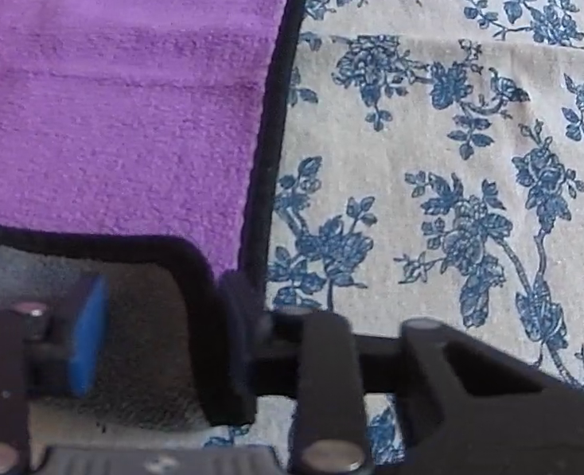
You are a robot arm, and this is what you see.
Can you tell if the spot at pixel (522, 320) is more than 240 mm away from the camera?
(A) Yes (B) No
B
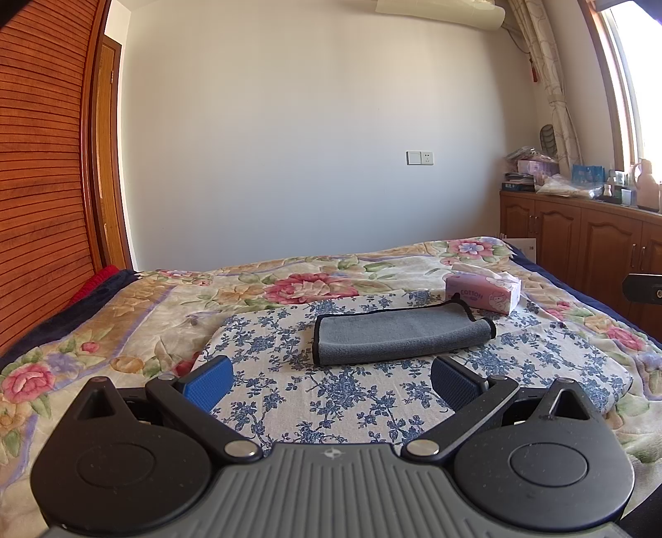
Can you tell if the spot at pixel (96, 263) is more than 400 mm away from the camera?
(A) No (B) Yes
B
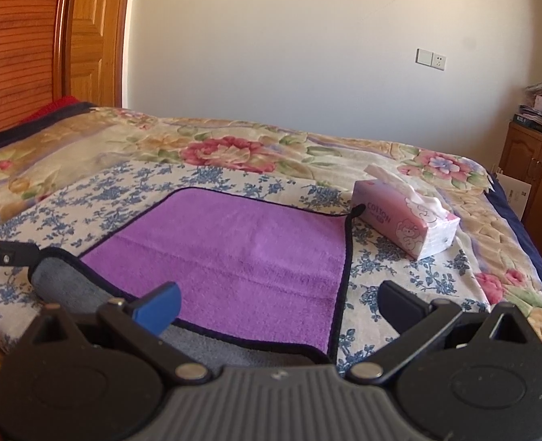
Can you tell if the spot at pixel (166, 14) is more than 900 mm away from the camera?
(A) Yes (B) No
A
